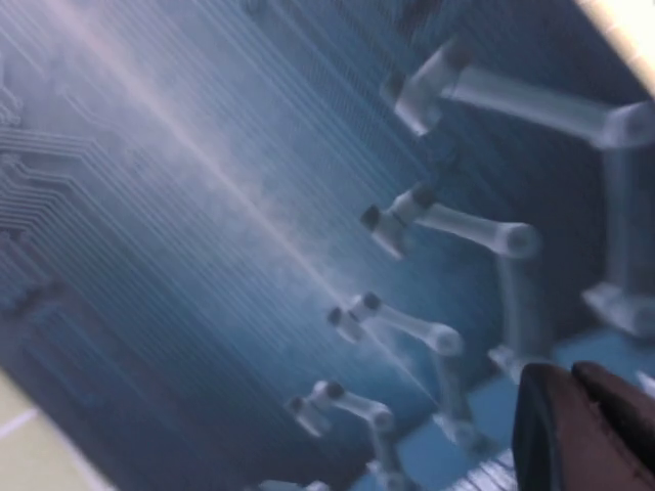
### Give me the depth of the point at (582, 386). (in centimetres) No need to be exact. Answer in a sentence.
The camera is separated from the point at (582, 386) by 10 cm.

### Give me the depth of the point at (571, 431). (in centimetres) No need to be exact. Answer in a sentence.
The camera is separated from the point at (571, 431) by 9 cm.

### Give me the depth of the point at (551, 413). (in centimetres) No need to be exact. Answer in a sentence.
The camera is separated from the point at (551, 413) by 9 cm.

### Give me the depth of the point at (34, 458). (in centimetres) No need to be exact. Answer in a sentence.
The camera is separated from the point at (34, 458) by 25 cm.

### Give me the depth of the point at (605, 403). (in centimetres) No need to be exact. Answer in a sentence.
The camera is separated from the point at (605, 403) by 9 cm.

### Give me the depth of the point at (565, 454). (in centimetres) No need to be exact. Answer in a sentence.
The camera is separated from the point at (565, 454) by 8 cm.

